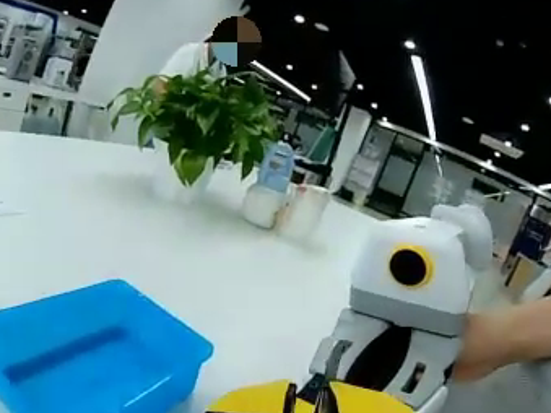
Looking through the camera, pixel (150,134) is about 0.726 m away.
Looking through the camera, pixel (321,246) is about 0.854 m away.
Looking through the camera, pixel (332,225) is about 1.142 m away.
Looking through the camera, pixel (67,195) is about 0.557 m away.
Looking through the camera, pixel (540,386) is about 0.198 m away.
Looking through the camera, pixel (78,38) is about 4.155 m away.
